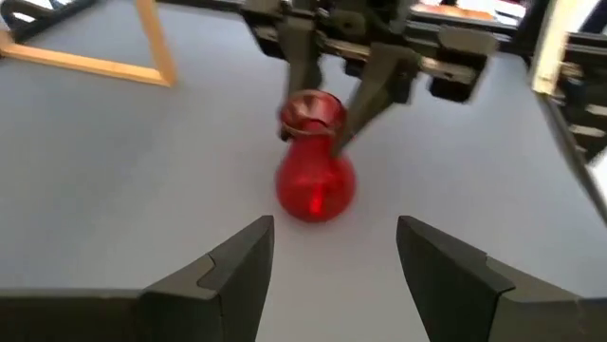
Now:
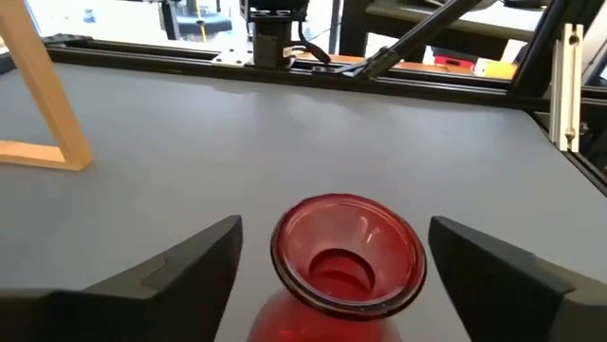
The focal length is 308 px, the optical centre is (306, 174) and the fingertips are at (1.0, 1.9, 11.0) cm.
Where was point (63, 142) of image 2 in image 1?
[161, 66]
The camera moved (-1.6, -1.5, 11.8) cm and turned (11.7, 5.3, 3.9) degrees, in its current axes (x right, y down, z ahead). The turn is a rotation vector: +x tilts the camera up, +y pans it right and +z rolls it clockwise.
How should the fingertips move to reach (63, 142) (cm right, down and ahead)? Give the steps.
Same point in image 1: (161, 66)
Lens distortion: small
Without the rotation = (161, 66) rotated by (-11.7, -5.3, -3.9) degrees = (127, 140)
Parallax in x = 127 − 63 = 64 px
Pixels from centre = 127 − 306 = -179 px
Depth = (focal length × move right − pixels from centre × move ahead) ÷ parallax = (308 × (-1.6) − (-179) × 11.8) ÷ 64 = (-492.8 − (-2112.2)) ÷ 64 = 1619.4 ÷ 64 = 25.3 cm
Right of the camera ≈ -20.3 cm
Down from the camera ≈ -2.6 cm
From the fingertips = (right, down, depth) − fingertips = (-20.3, -2.6, 25.3) − (1.0, 1.9, 11.0) = (-21.3, -4.5, 14.3) cm
Is that point where the fingertips would close? no
